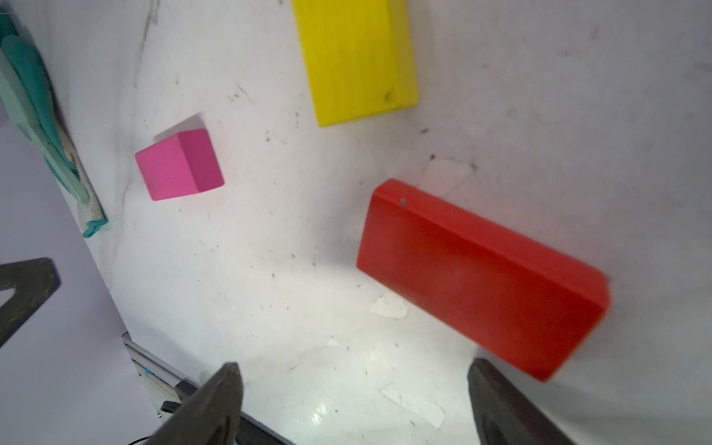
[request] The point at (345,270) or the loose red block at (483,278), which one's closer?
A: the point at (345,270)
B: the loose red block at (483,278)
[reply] B
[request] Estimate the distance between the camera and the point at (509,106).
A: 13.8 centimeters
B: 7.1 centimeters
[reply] B
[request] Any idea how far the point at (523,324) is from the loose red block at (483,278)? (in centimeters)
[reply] 1.4 centimeters
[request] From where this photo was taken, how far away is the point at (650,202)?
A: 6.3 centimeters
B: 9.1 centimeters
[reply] A
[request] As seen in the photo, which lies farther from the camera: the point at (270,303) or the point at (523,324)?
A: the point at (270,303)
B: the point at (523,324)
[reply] A
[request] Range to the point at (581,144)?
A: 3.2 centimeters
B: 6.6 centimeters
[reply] B
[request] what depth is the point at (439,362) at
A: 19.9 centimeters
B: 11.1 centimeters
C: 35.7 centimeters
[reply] B
